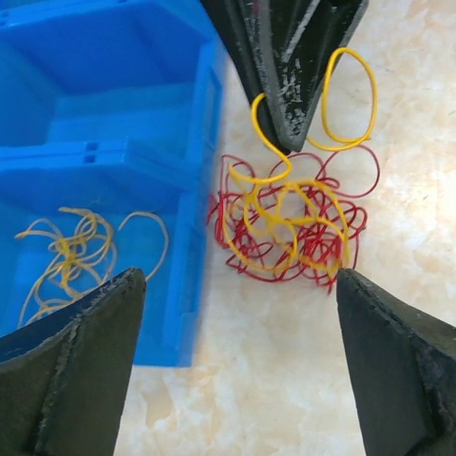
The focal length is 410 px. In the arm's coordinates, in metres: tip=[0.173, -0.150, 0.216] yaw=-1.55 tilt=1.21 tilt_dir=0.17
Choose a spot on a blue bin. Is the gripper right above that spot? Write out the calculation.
Blue bin: at (80, 128)
Spot straight below the gripper: (329, 324)
Offset right in the picture ≈ -0.267 m
Offset up in the picture ≈ 0.226 m
Picture right, in the arm's axes = (cos(yaw), sin(yaw)) = (cos(-1.55), sin(-1.55)) = (0.021, -1.000)
Picture up, in the arm's axes = (-sin(yaw), cos(yaw)) = (1.000, 0.021)
Move = offset right * picture right + offset up * picture up = -0.267 * (0.021, -1.000) + 0.226 * (1.000, 0.021) = (0.220, 0.272) m
New position = tip + move = (0.173, -0.150) + (0.220, 0.272) = (0.393, 0.122) m
Length of the move = sqrt(0.220^2 + 0.272^2) = 0.350 m
Lined up (within 0.02 m)? 0.350 >= 0.02, so no
